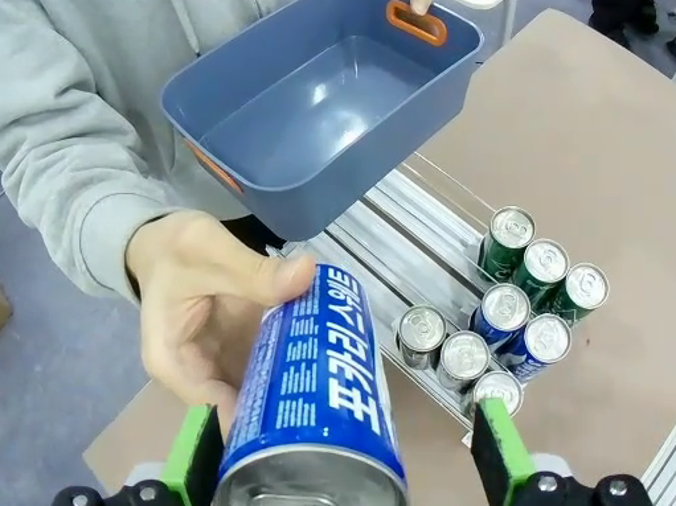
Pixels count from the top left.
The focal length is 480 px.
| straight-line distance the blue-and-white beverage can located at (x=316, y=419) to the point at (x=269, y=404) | 1.6 centimeters |
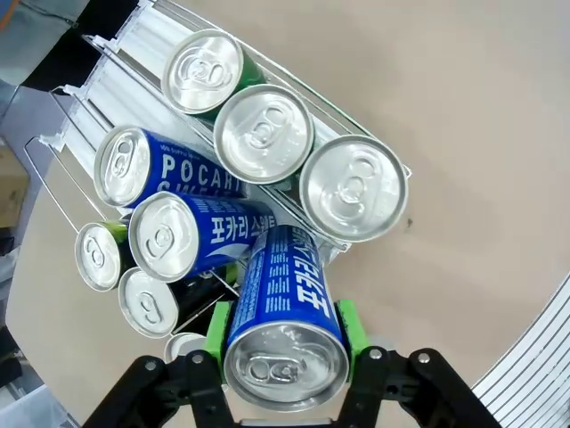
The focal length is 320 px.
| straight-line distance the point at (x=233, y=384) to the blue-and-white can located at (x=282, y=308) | 3.7 centimeters |
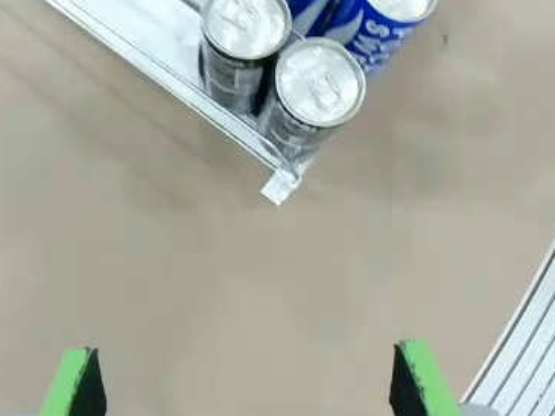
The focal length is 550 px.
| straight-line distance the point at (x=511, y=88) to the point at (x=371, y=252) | 20.4 centimeters |
